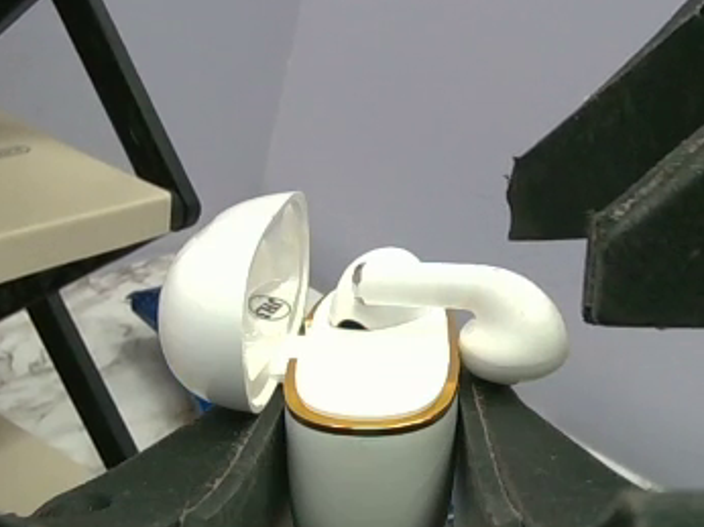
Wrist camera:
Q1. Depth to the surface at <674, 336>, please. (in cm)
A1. 69.0cm from the camera.

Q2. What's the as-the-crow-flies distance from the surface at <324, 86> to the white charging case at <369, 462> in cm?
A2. Approximately 79.8cm.

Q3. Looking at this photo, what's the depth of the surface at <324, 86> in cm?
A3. Estimated at 86.2cm.

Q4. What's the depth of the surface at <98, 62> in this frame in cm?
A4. The camera is 44.1cm from the surface at <98, 62>.

